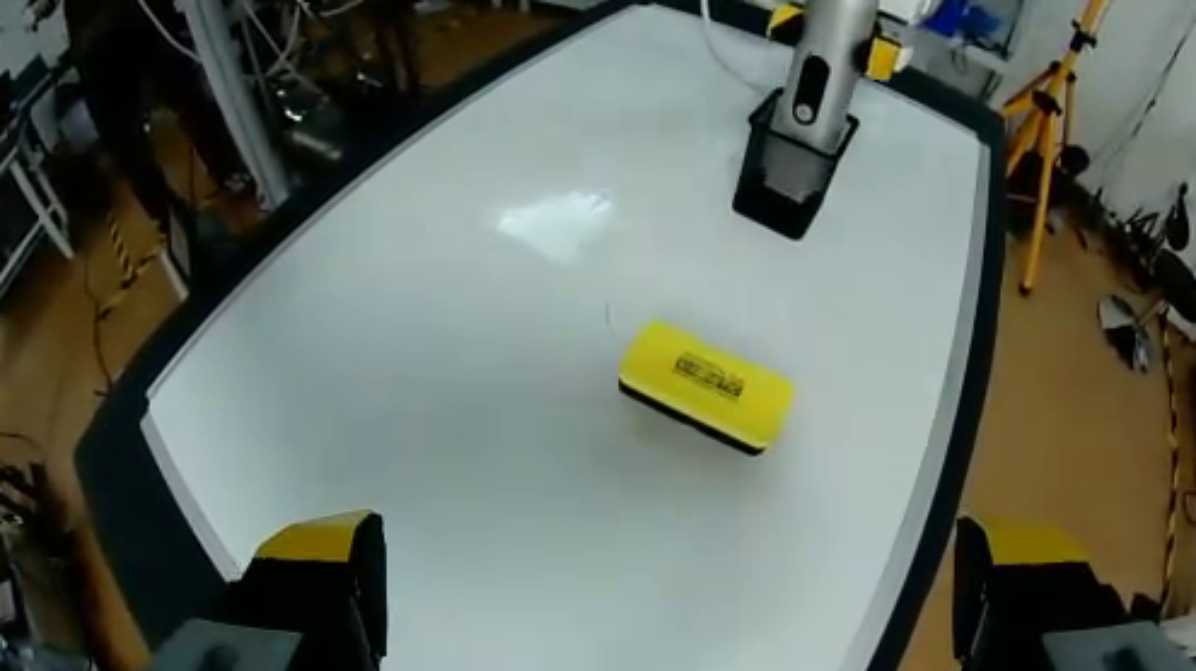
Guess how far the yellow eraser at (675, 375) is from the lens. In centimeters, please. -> 32 cm.
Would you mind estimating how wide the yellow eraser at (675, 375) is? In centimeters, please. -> 5 cm.
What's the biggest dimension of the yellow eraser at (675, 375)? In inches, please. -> 4 in.
